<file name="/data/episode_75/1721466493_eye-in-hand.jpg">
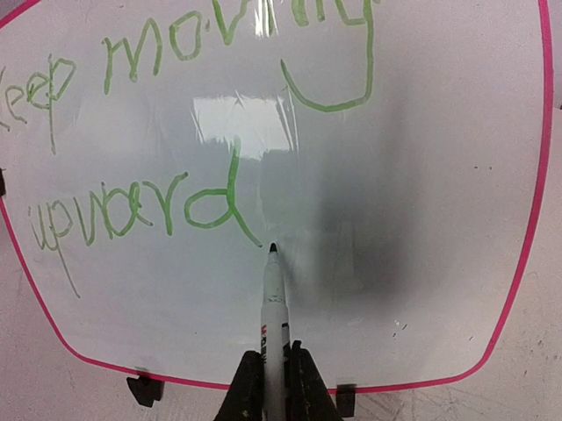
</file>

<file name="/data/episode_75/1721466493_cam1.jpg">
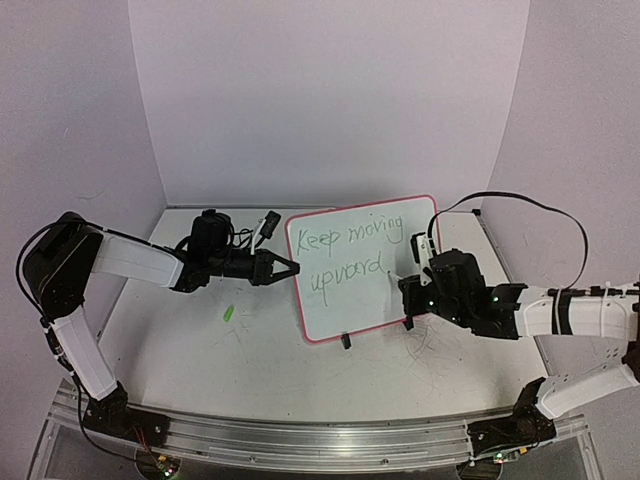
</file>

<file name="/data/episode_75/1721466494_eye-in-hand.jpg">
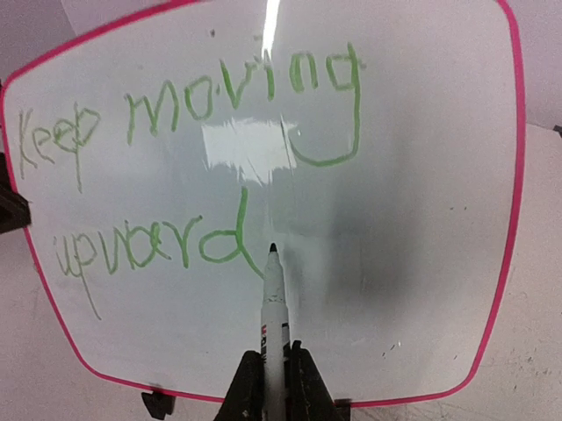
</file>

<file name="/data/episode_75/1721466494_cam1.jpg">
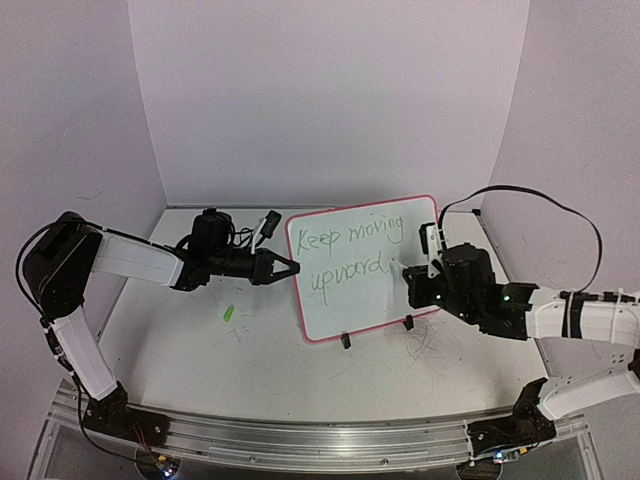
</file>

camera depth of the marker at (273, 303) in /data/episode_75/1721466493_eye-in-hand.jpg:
107 mm
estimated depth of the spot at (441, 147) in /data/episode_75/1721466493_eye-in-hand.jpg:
116 mm
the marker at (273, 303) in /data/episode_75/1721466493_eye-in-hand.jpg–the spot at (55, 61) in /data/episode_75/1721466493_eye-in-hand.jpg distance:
164 mm
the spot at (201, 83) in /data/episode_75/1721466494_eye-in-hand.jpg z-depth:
139 mm
